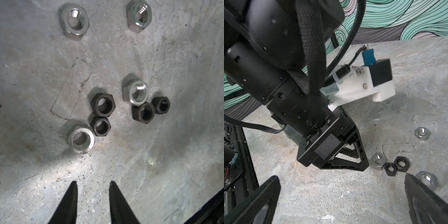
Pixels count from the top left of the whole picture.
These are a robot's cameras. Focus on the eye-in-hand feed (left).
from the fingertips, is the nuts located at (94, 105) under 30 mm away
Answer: No.
